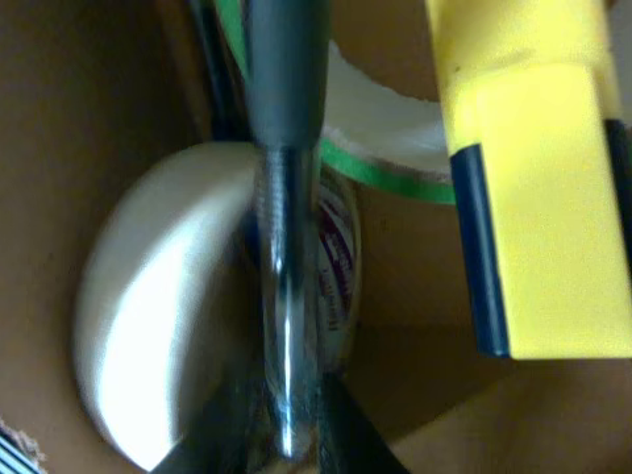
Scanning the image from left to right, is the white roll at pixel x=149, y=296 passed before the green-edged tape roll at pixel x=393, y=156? Yes
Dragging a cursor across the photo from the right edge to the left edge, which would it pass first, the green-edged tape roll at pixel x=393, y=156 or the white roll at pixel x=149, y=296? The green-edged tape roll
